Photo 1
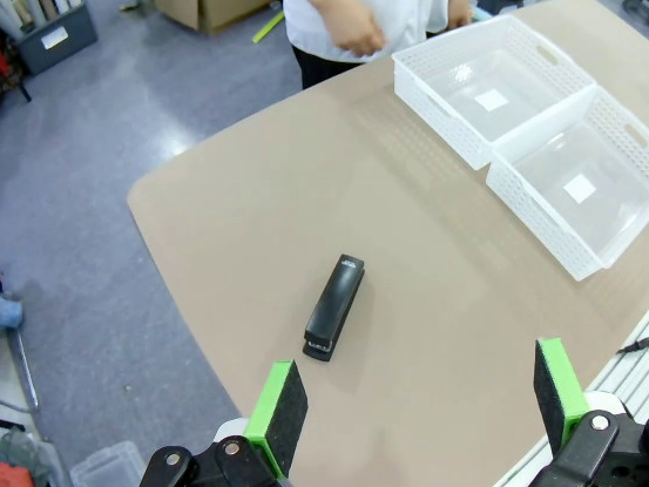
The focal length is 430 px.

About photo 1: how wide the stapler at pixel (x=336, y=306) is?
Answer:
The stapler at pixel (x=336, y=306): about 1.3 inches.
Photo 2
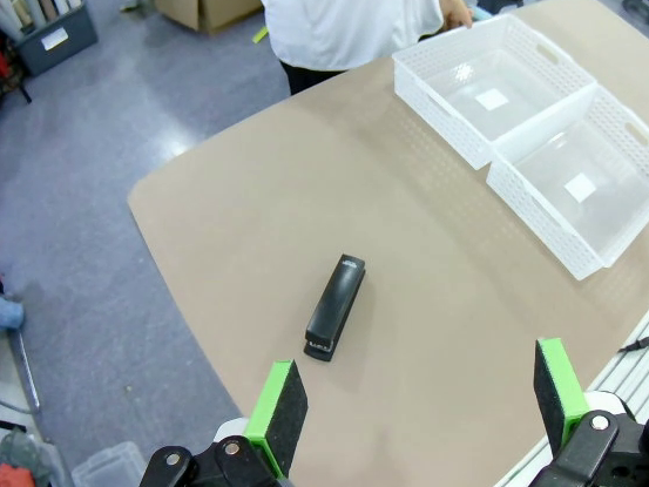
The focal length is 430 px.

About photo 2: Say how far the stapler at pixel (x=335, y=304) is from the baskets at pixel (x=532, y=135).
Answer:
Somewhere around 14.9 inches.
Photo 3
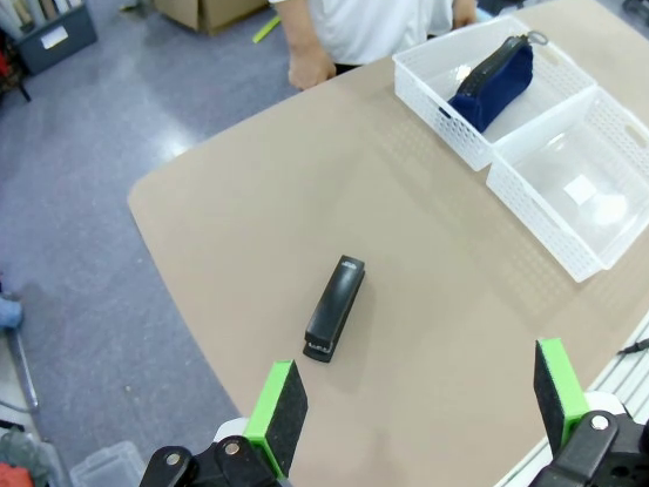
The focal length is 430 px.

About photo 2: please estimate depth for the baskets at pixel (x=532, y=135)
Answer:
The camera is 23.0 inches from the baskets at pixel (x=532, y=135).
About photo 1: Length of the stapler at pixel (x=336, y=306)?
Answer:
Probably 4.7 inches.
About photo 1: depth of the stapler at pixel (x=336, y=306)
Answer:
The camera is 17.5 inches from the stapler at pixel (x=336, y=306).
